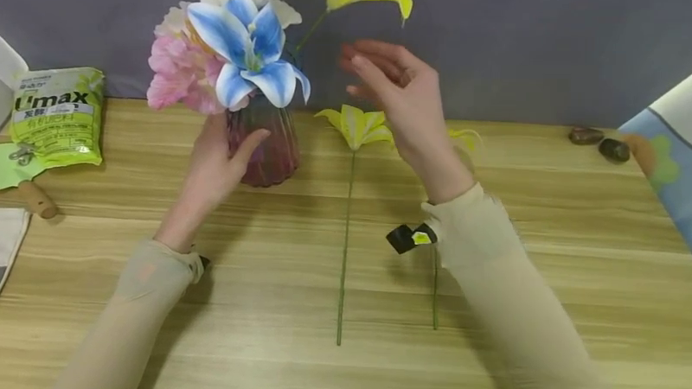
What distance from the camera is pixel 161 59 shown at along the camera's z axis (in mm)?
323

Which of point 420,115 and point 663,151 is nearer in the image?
point 420,115

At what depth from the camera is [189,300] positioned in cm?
46.5

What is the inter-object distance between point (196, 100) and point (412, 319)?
1.202 ft

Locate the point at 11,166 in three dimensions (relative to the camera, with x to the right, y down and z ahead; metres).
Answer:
(-0.474, -0.042, 0.501)

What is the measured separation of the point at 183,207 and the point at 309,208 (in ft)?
0.637

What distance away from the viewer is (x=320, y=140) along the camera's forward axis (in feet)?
1.987

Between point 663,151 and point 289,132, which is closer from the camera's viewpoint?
point 289,132

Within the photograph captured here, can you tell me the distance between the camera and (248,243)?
1.663ft

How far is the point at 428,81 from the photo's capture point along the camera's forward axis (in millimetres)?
372

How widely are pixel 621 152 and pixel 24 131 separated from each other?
898 millimetres

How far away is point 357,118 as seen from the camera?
1.895 feet

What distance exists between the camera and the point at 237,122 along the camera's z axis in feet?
1.493

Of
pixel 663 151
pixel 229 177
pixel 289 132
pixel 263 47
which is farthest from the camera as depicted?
pixel 663 151

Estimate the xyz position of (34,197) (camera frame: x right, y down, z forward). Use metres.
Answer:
(-0.418, 0.006, 0.483)

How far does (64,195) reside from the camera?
505 millimetres

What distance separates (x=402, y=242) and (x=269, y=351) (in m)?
0.200

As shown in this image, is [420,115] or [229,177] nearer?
[420,115]

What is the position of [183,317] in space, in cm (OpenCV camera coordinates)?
(-18.8, 15.8, 45.3)

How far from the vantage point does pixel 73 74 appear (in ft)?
1.833

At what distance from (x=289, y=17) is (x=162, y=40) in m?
0.129

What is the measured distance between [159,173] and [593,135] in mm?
685

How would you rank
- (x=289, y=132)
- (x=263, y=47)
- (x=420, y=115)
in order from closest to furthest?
(x=263, y=47) < (x=420, y=115) < (x=289, y=132)
